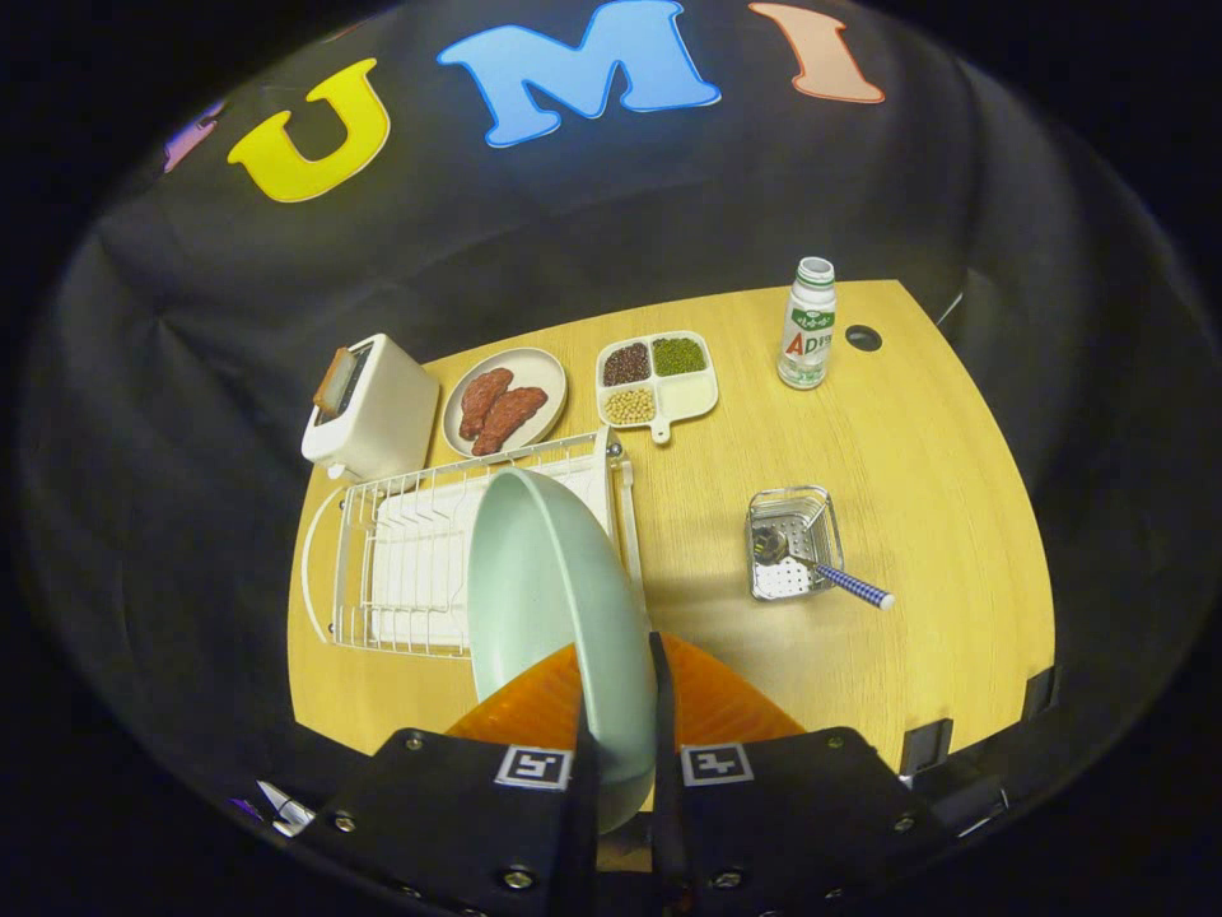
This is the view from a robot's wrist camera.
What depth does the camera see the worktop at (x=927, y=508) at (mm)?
386 millimetres
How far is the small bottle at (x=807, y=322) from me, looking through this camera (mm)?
381 millimetres
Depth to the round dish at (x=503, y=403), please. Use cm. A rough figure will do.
57 centimetres
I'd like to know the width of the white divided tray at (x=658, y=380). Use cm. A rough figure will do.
16 centimetres
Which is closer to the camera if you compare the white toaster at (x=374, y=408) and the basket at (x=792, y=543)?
the basket
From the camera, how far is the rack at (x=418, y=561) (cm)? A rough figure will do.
50 centimetres
